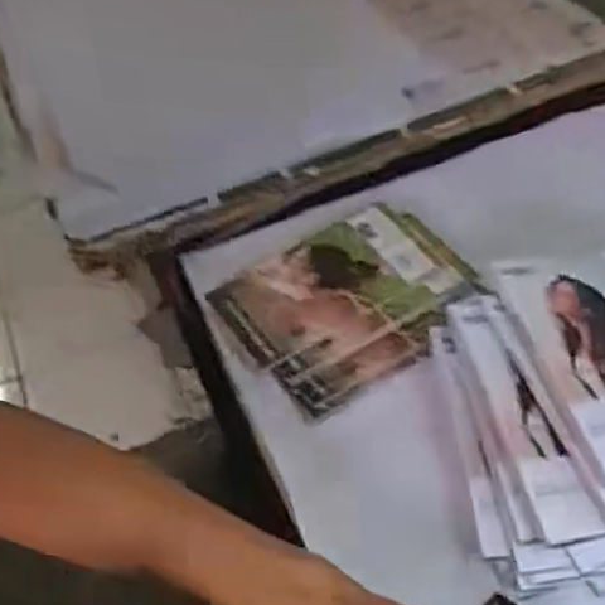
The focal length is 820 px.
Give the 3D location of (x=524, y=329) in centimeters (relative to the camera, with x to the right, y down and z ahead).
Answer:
(14.4, 1.7, 52.2)

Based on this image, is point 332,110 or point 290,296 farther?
point 332,110

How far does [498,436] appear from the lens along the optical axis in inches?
21.39

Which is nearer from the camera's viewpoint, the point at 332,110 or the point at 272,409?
the point at 272,409

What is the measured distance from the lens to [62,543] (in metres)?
0.46

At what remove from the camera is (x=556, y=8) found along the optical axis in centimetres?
102.4

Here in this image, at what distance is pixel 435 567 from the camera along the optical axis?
58.9cm

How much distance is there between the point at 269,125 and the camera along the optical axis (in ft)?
4.00

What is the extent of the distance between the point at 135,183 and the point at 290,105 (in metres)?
0.57

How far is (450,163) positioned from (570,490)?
0.43 metres

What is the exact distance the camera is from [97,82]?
1.46 meters

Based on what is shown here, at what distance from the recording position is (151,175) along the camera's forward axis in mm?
1568

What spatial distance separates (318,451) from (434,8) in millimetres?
685

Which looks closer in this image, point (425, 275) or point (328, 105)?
point (425, 275)

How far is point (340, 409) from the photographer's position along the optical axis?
1.996ft

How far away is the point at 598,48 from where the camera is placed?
887mm

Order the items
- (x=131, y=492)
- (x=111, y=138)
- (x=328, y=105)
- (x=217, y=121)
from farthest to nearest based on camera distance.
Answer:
1. (x=111, y=138)
2. (x=217, y=121)
3. (x=328, y=105)
4. (x=131, y=492)

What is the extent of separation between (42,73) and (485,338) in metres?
1.15

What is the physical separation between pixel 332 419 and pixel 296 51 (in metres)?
0.59

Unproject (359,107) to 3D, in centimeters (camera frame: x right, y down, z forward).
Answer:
(7.6, -24.8, 108.8)

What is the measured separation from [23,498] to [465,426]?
28.4 centimetres

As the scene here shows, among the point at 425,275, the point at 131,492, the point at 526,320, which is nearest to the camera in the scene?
the point at 131,492

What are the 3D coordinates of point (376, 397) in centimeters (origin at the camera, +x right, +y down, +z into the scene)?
(5.4, 7.0, 59.3)
